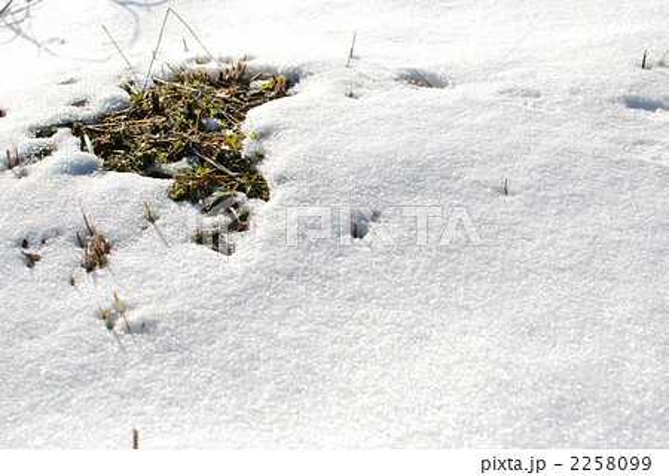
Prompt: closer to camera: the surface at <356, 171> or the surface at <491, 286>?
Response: surface at <491, 286>

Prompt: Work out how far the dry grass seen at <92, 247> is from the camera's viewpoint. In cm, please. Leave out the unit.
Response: 127.4

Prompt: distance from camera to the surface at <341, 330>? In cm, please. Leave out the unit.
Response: 111.8

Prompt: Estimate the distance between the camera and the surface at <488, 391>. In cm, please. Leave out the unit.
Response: 101.9

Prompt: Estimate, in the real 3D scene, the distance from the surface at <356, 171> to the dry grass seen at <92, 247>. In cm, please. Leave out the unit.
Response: 58.9

